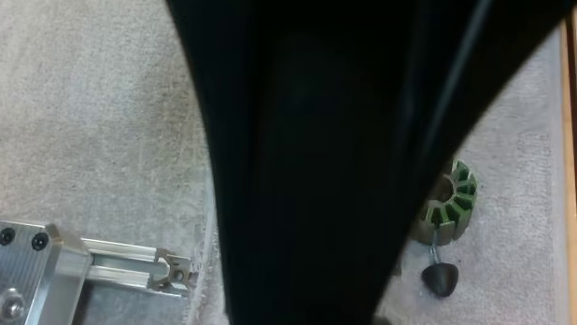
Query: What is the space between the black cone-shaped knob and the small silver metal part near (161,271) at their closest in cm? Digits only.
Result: 13.4
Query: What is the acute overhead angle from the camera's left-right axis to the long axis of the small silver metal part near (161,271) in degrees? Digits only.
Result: 10
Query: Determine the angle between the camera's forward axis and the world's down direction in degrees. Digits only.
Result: 26
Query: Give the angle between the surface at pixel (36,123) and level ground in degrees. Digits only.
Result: 0
